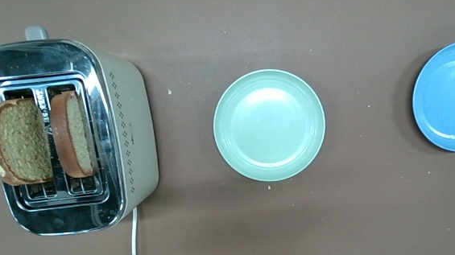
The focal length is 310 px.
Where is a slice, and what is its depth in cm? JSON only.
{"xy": [25, 154], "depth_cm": 37.9}
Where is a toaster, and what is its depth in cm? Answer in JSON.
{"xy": [41, 67], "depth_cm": 37.1}
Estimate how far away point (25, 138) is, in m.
0.38
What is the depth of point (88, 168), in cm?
38.2
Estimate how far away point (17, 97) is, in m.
0.39
